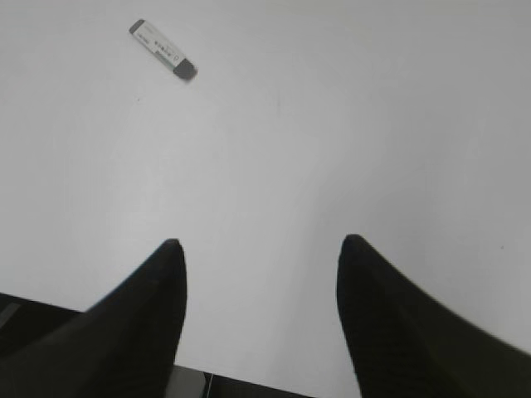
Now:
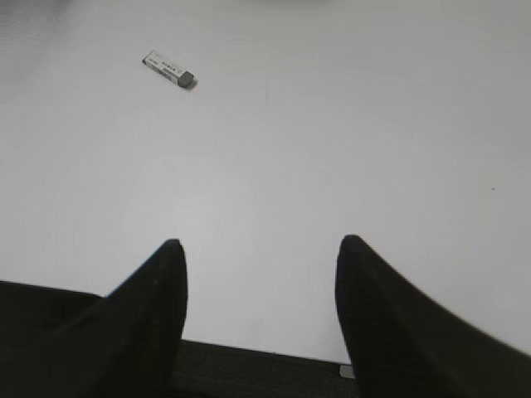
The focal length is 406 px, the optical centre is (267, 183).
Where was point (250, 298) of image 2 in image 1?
[238, 336]
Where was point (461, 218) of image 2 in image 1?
[457, 277]
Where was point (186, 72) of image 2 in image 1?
[184, 60]
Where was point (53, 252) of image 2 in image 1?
[41, 268]
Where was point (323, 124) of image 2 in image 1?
[338, 150]
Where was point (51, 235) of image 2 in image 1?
[37, 249]
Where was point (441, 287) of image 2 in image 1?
hidden
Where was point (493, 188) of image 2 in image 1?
[497, 249]
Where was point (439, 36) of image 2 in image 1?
[496, 43]
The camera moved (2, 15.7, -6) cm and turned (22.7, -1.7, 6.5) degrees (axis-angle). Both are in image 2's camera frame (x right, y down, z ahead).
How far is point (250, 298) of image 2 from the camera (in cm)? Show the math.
In image 1: (238, 336)
Lens distortion: small
With the camera's turn undone = (238, 336) rotated by (-22.7, 1.7, -6.5) degrees = (277, 568)
Disparity in y = 568 − 298 = 270 px
Pixels from centre = 568 − 183 = 385 px
Depth = (focal length × move down − pixels from centre × move ahead) ÷ disparity = (406 × 15.7 − 385 × (-6)) ÷ 270 = (6374.2 − (-2310)) ÷ 270 = 8684.2 ÷ 270 = 32.2 cm
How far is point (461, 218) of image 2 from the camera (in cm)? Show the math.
In image 1: (457, 277)
Lens distortion: small
With the camera's turn undone = (457, 277) rotated by (-22.7, 1.7, -6.5) degrees = (531, 448)
Disparity in y = 448 − 218 = 230 px
Pixels from centre = 448 − 183 = 265 px
Depth = (focal length × move down − pixels from centre × move ahead) ÷ disparity = (406 × 15.7 − 265 × (-6)) ÷ 230 = (6374.2 − (-1590)) ÷ 230 = 7964.2 ÷ 230 = 34.6 cm
